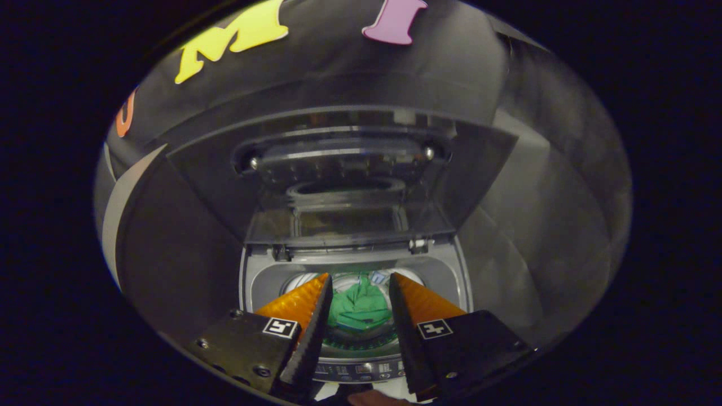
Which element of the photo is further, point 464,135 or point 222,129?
point 464,135

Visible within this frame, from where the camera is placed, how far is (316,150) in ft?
0.46

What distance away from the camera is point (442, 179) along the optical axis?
0.18m

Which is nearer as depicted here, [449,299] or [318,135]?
[318,135]

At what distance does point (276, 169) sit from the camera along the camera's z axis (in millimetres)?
148

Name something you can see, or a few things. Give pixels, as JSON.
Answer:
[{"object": "grey top-loading washing machine", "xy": [256, 287]}, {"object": "green garment", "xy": [359, 309]}]

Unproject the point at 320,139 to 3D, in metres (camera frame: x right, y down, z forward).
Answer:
(-0.037, -0.061, 0.134)

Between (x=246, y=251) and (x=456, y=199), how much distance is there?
0.33 meters

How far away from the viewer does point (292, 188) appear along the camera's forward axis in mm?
169

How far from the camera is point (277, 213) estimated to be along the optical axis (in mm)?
194

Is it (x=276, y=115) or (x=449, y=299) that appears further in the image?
(x=449, y=299)

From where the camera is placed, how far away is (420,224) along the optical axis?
24.4cm

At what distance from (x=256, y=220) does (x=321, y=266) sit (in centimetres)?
11.2

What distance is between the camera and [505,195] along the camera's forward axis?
1.537 feet

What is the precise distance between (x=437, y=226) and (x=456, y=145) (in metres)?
0.15

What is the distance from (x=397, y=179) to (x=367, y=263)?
0.466 ft

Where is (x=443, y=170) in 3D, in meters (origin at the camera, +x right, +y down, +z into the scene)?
(0.079, -0.042, 0.171)

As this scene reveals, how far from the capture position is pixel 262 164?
0.14m
